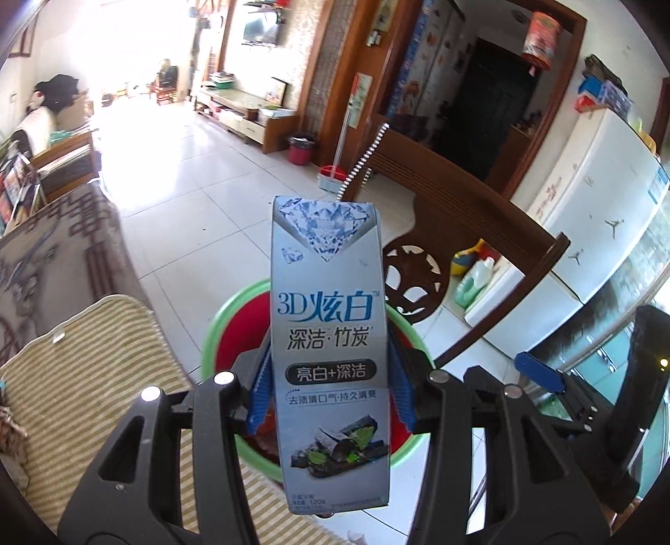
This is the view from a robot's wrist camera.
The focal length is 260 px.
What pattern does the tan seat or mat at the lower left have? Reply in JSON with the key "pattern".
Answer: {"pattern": "striped"}
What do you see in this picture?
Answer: A black gripper holds an upright toothpaste box with Chinese writing in a white-tiled home, with a wooden chair, a fridge and a red and green basin around it.
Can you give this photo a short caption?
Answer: Toothpaste box held in a gripper
what depth is the surface at (382, 341) at
Answer: approx. 3.9 inches
From where this photo was taken, how far away is the tall silver-blue cardboard toothpaste box at (329, 336)?
Answer: approx. 3.7 inches
The surface at (428, 97) is further than the surface at (295, 240) by how much?
Answer: approx. 85.2 inches
How far off is the surface at (283, 288) from whoever took this picture?
Answer: approx. 3.7 inches
